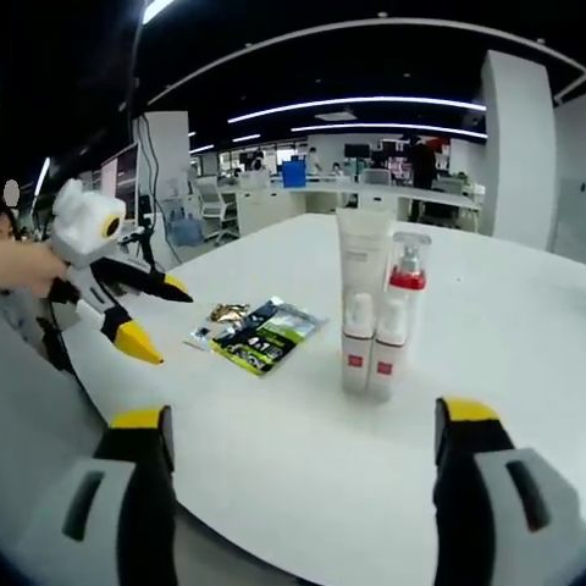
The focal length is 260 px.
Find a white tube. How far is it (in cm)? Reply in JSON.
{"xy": [363, 228], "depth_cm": 24.4}
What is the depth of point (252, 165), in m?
4.727
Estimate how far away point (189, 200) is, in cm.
343.3
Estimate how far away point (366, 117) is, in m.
4.718
